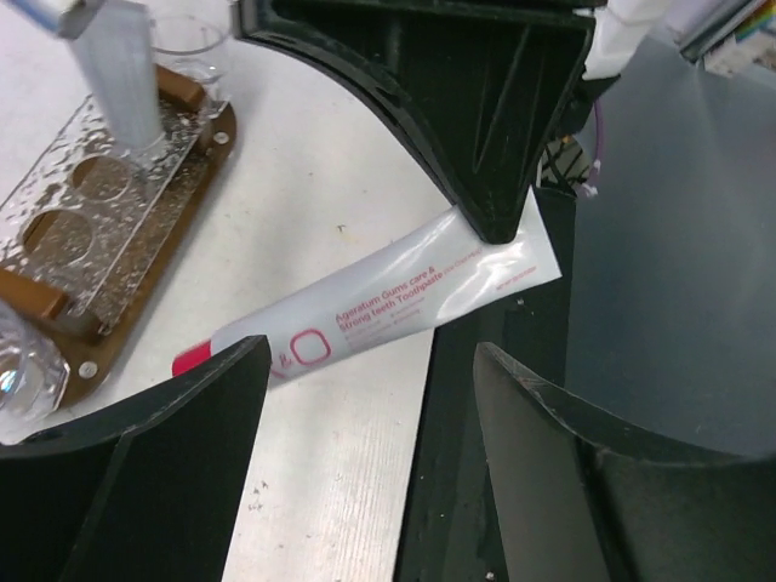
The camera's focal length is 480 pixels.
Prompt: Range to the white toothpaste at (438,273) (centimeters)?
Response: Around 18.6 centimetres.

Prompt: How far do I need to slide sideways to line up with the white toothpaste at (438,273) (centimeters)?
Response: It comes to 2.5 centimetres to the right.

